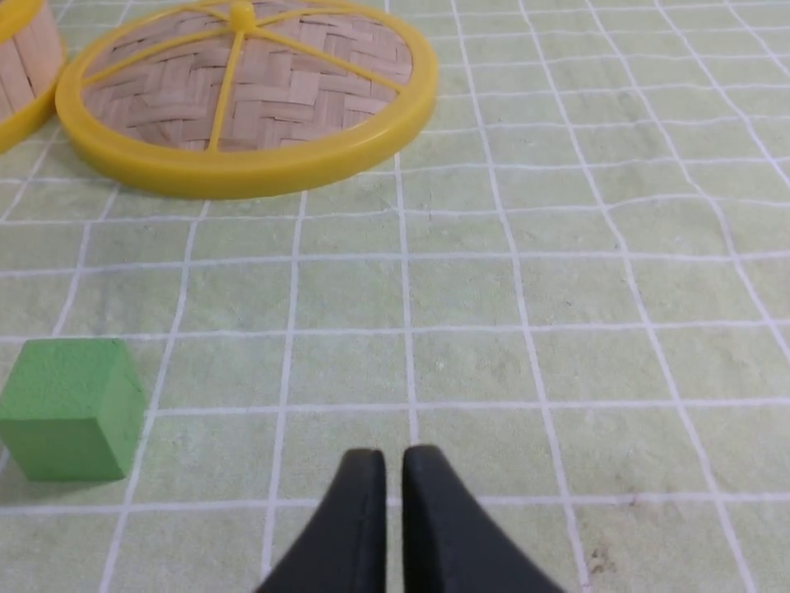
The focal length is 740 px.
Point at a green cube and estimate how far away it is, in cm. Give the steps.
Pixel: (72, 404)
Edge pixels: (67, 340), (69, 480)
Span in pixels = sqrt((69 - 67)**2 + (480 - 340)**2) = 140 px
Real span ~ 4.8 cm
Distance = focal length * real span / span in pixels = 740 * 4.8 / 140 = 25.4 cm
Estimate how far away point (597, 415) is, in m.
0.274
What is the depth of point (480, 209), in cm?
37.1
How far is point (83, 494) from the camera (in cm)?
25.6
